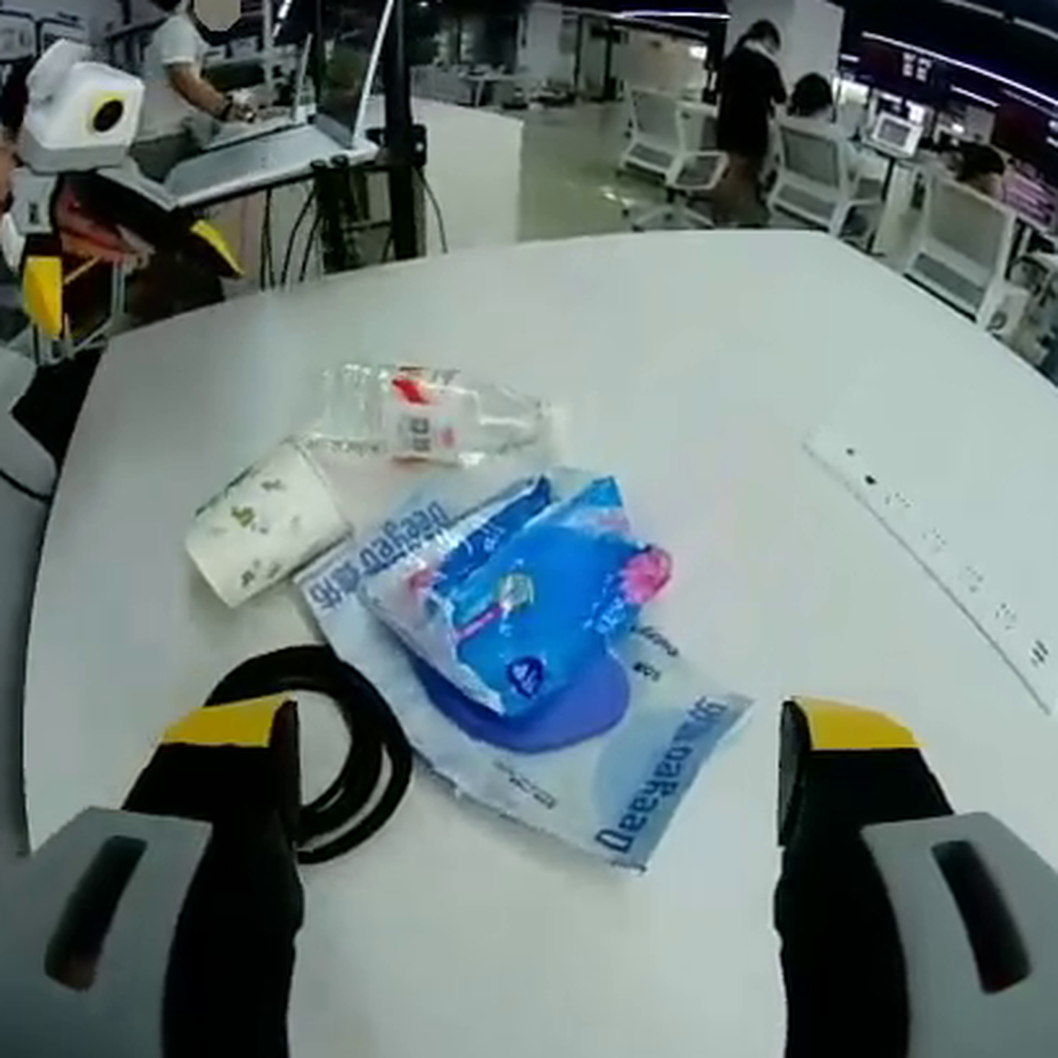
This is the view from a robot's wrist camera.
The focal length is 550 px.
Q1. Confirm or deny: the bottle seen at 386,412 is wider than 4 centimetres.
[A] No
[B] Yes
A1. [B]

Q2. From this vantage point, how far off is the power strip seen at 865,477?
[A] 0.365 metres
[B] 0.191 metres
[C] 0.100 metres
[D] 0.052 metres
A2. [A]

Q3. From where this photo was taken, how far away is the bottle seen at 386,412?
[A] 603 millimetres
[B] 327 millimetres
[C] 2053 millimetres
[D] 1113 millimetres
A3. [B]

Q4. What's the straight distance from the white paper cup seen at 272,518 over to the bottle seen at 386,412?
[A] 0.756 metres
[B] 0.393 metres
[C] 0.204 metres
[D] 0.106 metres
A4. [D]

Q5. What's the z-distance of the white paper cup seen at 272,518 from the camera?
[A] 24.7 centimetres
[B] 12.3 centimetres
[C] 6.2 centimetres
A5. [A]

